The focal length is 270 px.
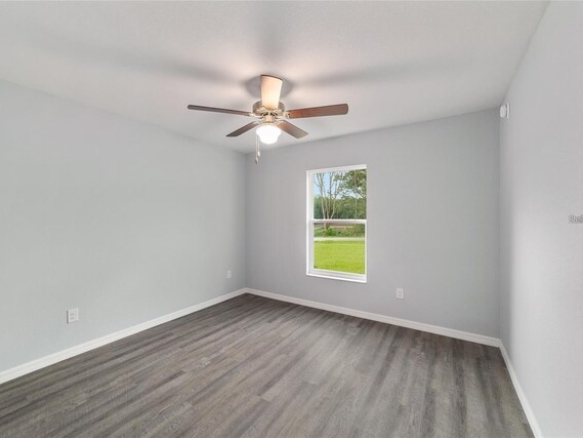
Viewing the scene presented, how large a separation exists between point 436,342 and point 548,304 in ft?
5.52

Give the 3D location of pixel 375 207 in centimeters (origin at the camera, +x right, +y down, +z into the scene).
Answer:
(109, -15, 356)

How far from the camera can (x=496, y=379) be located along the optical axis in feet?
7.53

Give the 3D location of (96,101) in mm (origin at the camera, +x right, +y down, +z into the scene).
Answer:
(-1921, -1158, 2534)

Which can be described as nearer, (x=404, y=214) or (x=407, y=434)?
(x=407, y=434)

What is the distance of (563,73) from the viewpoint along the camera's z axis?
1.34 meters

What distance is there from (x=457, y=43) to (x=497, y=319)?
105 inches

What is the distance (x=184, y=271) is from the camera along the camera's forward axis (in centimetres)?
363

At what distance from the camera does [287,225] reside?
427 centimetres

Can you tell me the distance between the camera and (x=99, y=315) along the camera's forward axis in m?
2.72

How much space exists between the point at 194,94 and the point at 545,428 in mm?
3387

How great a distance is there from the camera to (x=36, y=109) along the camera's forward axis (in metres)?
2.29

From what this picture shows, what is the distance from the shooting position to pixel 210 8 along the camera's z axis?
1444 mm

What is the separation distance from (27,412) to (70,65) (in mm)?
2528

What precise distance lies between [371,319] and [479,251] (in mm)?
1492

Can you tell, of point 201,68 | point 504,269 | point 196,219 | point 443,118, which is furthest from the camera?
point 196,219

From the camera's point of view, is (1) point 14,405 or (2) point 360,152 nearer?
(1) point 14,405

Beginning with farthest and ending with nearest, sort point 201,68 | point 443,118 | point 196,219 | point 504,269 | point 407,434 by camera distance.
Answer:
1. point 196,219
2. point 443,118
3. point 504,269
4. point 201,68
5. point 407,434

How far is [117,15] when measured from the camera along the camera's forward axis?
1483 millimetres

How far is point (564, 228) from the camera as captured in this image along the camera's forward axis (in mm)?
1344

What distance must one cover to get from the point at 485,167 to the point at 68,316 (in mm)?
4495

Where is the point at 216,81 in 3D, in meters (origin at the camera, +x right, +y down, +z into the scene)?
(-0.63, -1.14, 2.19)

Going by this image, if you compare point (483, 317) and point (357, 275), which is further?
point (357, 275)
